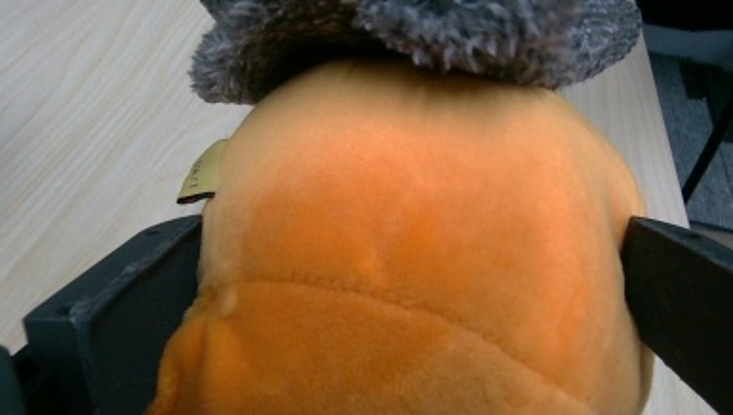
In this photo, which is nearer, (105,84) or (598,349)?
(598,349)

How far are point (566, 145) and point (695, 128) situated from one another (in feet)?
4.46

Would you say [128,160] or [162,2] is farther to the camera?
[162,2]

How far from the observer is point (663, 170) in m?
0.20

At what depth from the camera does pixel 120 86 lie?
0.841 feet

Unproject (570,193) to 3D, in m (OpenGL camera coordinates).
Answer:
(0.033, 0.002, -0.065)

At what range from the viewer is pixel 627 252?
0.08 metres

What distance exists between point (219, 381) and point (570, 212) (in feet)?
0.19

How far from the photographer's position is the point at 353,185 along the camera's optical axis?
61 mm

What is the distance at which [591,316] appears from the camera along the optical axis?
0.206 feet

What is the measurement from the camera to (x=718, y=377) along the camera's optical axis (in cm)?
6.5

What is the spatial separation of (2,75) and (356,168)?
322 millimetres

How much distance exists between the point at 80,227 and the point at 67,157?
0.05 m

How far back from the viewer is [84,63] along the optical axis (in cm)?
27.2

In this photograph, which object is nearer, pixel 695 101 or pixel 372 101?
pixel 372 101

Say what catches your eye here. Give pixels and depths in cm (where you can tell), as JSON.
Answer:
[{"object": "small yellowish tag", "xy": [200, 174]}, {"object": "orange plush toy", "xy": [400, 278], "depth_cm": 5.8}]

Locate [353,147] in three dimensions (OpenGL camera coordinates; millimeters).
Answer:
(-2, 9, -62)

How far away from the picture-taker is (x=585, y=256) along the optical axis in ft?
0.21
